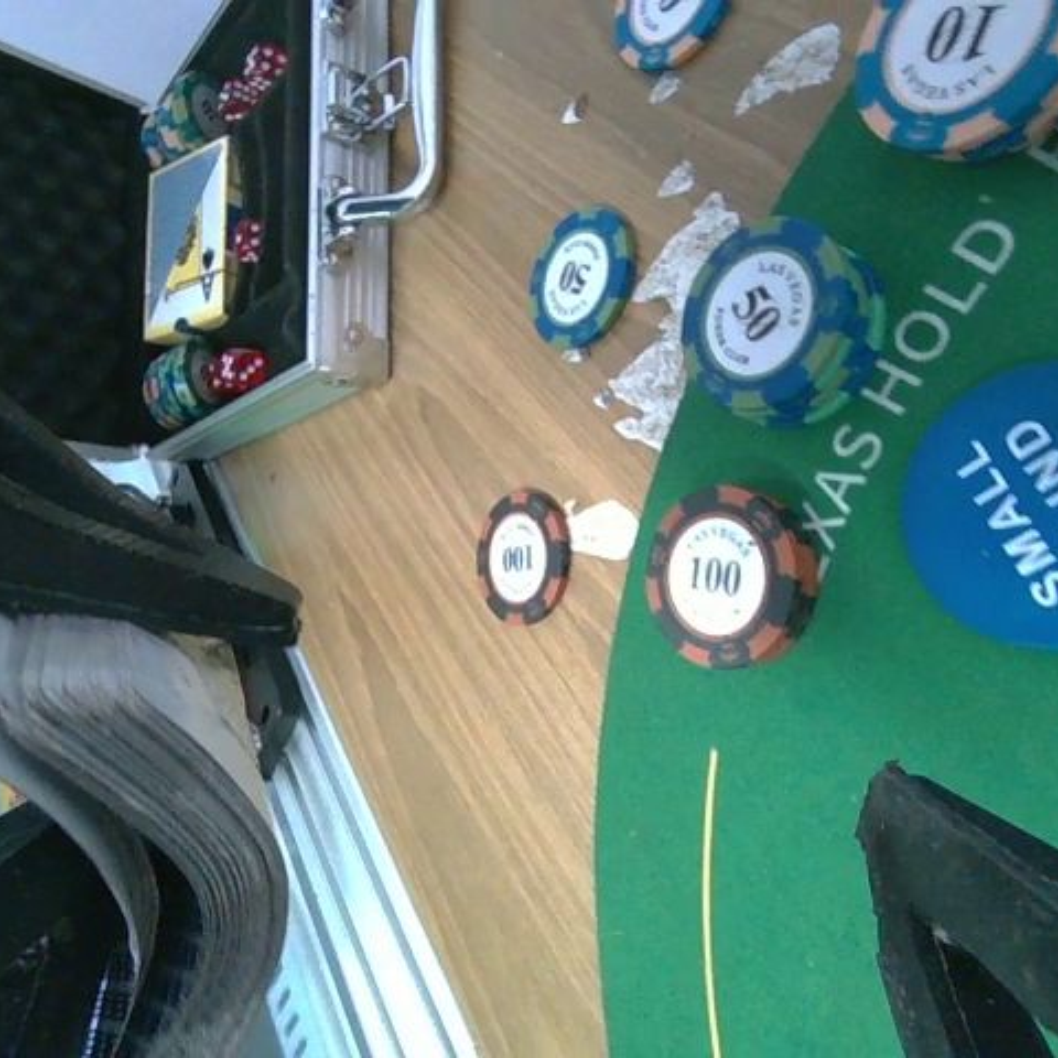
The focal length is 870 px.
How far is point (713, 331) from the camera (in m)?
0.19
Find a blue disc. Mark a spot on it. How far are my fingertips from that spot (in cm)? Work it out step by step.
Where the fingertips would meet: pixel (492, 829), depth ≈ 9.6 cm
Blue disc: pixel (1045, 505), depth ≈ 14.3 cm
Ahead = object depth − fingertip depth = 14.3 − 9.6 = 4.7 cm
Right of the fingertips ≈ 9.3 cm
Down from the fingertips ≈ -3.7 cm
Distance = √(ahead² + right² + down²) = √(4.7² + 9.3² + (-3.7)²) = 11.1 cm
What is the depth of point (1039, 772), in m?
0.14
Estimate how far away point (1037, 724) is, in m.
0.15
